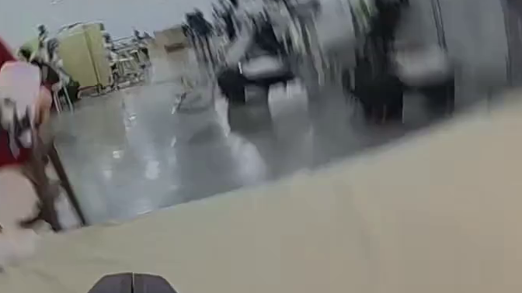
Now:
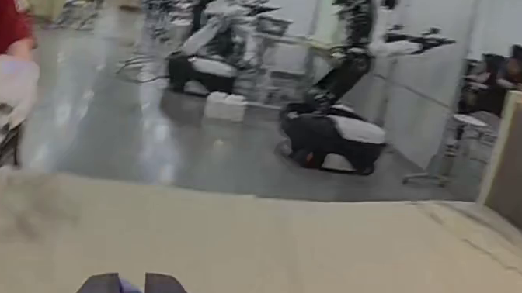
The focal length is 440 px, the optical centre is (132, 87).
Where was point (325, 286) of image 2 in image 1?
[395, 240]
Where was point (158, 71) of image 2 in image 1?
[214, 92]
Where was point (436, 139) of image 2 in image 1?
[502, 43]
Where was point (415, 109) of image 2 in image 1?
[472, 22]
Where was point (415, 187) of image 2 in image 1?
[502, 102]
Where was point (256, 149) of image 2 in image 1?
[332, 128]
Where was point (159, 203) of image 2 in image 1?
[200, 214]
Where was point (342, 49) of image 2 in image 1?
out of view
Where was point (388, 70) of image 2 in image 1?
out of view
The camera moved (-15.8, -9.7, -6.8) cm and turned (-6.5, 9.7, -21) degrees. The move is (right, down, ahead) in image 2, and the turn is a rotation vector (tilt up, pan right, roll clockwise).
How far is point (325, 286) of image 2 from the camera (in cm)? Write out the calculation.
In image 1: (395, 240)
Lens distortion: too large to triangulate
Depth ~ 72.1 cm
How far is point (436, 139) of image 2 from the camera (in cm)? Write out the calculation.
In image 1: (502, 43)
Lens distortion: too large to triangulate
Depth ~ 261.9 cm
